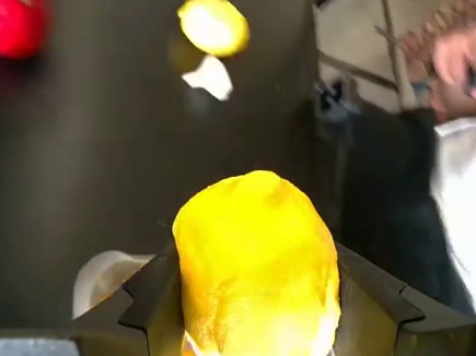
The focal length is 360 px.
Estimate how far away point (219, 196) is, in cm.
9.4
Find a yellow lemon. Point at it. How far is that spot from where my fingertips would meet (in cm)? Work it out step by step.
Where the fingertips would meet: at (254, 261), depth ≈ 11.0 cm
Yellow lemon: at (258, 277), depth ≈ 7.9 cm
Forward = object depth - fingertip depth = 7.9 - 11.0 = -3.1 cm
Right of the fingertips ≈ -0.2 cm
Down from the fingertips ≈ -0.2 cm
Straight-line distance = √(forward² + right² + down²) = √((-3.1)² + (-0.2)² + (-0.2)²) = 3.1 cm
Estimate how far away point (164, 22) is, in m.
0.371
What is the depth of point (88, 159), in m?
0.297
